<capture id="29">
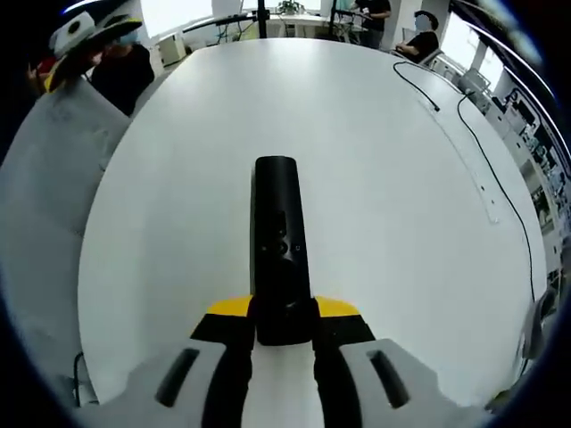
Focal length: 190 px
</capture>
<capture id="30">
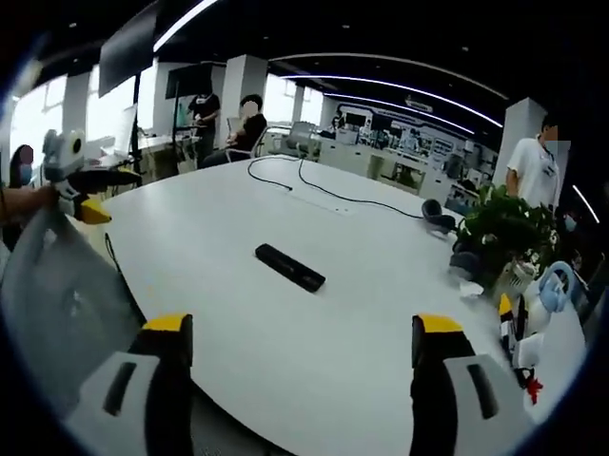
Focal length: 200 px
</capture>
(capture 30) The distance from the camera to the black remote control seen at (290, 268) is 36.4 cm.
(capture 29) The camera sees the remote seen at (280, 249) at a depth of 12.8 cm.
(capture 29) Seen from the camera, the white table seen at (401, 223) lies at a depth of 15.3 cm.
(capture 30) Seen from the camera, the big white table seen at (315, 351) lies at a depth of 24.0 cm.
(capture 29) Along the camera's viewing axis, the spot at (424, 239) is 14.6 cm out.
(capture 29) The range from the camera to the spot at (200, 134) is 20.6 cm.
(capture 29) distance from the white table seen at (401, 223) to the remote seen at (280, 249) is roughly 11.6 cm
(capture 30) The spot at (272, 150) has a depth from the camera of 322.1 cm.
